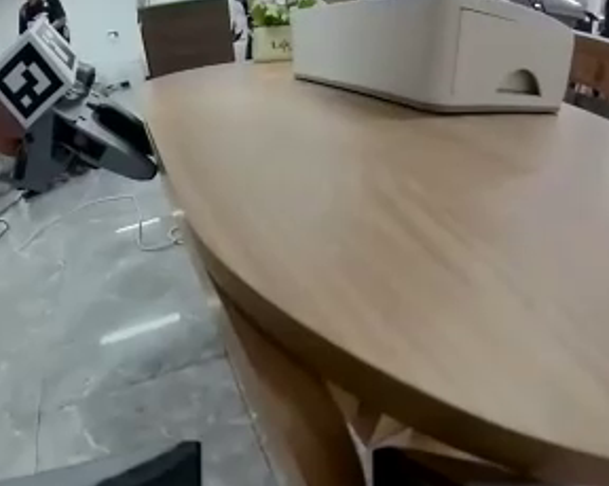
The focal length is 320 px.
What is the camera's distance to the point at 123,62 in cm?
561.9

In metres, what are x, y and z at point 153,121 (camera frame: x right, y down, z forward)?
(-0.129, -0.109, 0.256)

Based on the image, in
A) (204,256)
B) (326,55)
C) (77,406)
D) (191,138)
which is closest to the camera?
(204,256)

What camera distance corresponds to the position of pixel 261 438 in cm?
45.6

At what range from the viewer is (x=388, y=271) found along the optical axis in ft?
0.278

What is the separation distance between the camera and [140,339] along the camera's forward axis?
63.1 centimetres

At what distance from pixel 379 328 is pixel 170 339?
669 mm

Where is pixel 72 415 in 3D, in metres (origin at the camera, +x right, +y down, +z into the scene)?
(-0.449, 0.326, 0.469)

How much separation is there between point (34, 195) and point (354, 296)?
2.006 m

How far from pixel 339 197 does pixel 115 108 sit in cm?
36.2

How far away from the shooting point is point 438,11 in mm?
189

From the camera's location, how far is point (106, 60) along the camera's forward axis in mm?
5443

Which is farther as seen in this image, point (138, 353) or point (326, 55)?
point (138, 353)

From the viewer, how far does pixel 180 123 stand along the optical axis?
23.6 centimetres

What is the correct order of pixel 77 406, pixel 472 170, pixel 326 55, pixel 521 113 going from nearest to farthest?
1. pixel 472 170
2. pixel 521 113
3. pixel 326 55
4. pixel 77 406

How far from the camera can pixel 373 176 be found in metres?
0.135

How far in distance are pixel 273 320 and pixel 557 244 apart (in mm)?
98

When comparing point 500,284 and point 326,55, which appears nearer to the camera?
point 500,284

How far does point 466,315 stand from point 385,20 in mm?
256

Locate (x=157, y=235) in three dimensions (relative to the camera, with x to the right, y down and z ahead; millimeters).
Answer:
(-482, -33, 988)

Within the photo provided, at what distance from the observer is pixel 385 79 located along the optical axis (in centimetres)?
25.6

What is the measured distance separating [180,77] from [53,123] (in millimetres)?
410
